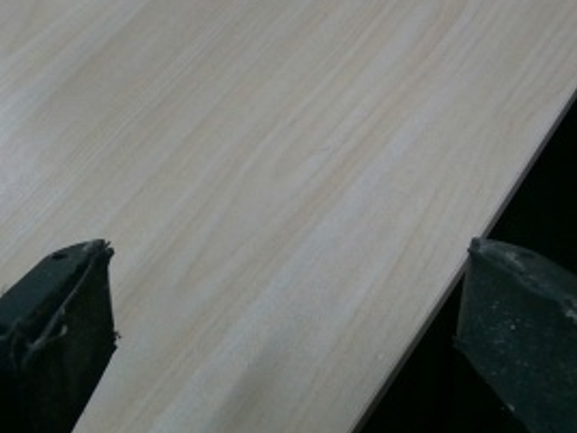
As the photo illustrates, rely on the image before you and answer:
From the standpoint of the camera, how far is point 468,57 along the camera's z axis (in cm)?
17.3

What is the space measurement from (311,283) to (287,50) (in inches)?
4.04

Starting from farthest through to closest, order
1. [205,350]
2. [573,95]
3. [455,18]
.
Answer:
[455,18] → [573,95] → [205,350]

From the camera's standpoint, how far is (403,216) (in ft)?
0.479

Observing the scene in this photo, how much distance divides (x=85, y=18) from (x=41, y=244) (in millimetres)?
133

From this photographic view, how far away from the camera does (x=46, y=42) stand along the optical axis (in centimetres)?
23.1

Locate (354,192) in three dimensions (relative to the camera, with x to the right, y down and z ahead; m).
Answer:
(0.021, -0.008, 0.153)

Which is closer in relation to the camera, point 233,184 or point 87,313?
point 87,313

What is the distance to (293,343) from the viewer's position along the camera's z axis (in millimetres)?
132

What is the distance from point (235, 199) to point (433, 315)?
0.073 m

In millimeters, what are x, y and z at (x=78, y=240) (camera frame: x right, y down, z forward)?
(-77, 9, 164)

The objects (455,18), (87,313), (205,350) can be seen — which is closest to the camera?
(87,313)

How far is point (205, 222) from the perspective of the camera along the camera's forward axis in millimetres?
158

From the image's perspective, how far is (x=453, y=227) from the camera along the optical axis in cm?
14.1

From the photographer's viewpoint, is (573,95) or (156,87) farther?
(156,87)

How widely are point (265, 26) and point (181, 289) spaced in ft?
0.399

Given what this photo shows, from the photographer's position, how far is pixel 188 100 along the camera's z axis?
189 millimetres

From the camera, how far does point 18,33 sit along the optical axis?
0.789 ft

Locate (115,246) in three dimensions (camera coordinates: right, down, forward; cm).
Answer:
(-6.1, 1.1, 16.0)

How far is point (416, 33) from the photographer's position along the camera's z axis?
0.602ft

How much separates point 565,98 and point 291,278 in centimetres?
10.5

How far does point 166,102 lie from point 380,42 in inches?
3.47

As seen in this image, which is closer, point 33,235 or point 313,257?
point 313,257
